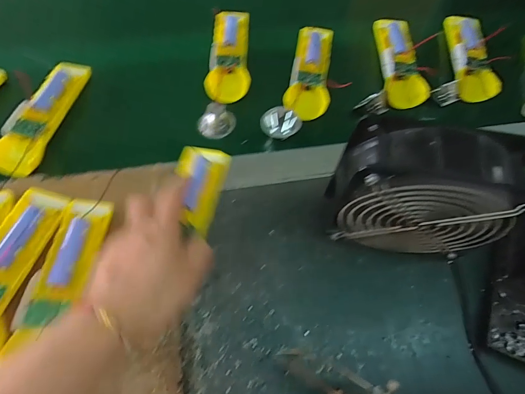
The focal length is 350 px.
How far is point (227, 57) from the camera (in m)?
0.456
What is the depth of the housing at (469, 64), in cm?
46.2
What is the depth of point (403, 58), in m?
0.451
